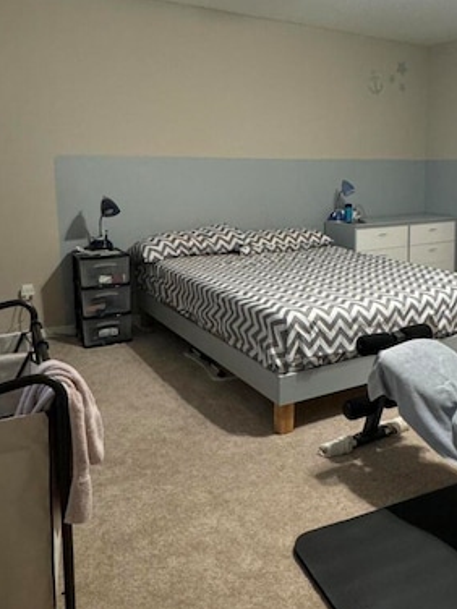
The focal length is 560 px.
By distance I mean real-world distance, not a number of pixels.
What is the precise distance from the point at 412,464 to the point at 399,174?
12.7ft

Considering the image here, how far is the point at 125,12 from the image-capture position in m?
4.08

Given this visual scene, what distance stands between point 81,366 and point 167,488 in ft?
5.18

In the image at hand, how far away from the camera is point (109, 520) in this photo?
7.22ft

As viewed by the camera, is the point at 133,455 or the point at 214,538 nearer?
the point at 214,538

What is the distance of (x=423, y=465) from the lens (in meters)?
2.40

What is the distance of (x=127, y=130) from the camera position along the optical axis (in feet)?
14.1

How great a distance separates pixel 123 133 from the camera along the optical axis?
14.1 ft

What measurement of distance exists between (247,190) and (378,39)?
2041mm

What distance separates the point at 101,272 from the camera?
4071 mm

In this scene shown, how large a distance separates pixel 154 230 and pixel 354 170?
80.8 inches

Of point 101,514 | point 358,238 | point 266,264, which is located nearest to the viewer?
point 101,514

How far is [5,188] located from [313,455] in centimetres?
287

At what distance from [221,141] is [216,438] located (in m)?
2.75

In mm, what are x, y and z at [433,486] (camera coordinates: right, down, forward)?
(830, 709, 2254)

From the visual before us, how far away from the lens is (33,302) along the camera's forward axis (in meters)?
4.28

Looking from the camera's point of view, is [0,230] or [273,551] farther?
[0,230]

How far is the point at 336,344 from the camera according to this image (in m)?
2.70

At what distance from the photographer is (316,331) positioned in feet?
8.70

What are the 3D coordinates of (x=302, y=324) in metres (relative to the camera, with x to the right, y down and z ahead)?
(0.36, 0.08, 2.63)

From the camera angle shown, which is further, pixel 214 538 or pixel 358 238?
pixel 358 238

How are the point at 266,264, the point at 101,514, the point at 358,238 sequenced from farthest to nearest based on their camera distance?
the point at 358,238
the point at 266,264
the point at 101,514

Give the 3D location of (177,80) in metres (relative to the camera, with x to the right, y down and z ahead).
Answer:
(-0.38, -1.79, 4.35)
